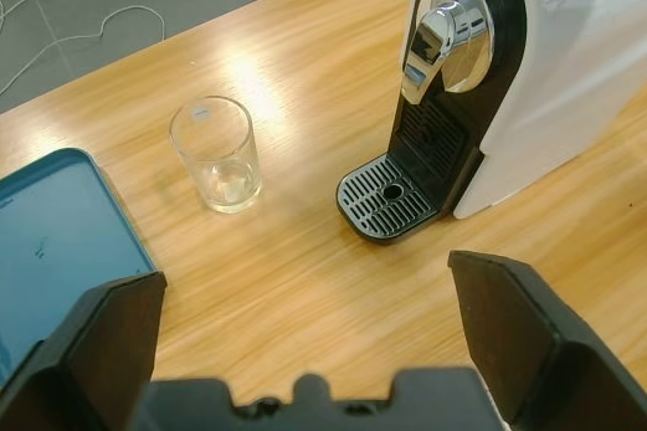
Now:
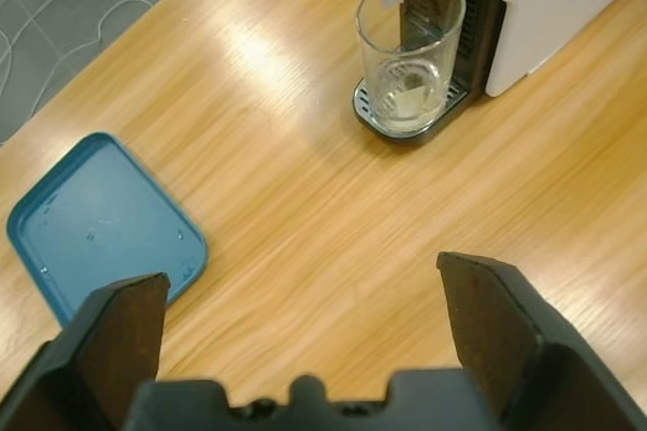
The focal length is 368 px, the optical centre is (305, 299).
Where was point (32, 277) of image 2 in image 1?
out of view
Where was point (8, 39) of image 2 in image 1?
[3, 6]
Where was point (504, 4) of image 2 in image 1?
[483, 154]
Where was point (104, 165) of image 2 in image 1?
[73, 183]
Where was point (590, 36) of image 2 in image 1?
[549, 184]
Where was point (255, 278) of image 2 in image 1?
[207, 337]
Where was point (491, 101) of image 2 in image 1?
[455, 222]
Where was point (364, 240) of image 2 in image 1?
[322, 322]
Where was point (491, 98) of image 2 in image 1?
[455, 220]
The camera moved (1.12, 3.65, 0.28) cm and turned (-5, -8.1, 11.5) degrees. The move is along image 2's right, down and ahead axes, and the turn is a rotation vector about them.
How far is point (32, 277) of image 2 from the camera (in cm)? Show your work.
In image 1: out of view, so can't triangulate
Depth ≈ 39.7 cm
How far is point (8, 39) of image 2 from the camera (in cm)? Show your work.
In image 1: (3, 6)
Lens distortion: too large to triangulate
Depth ≈ 179.6 cm
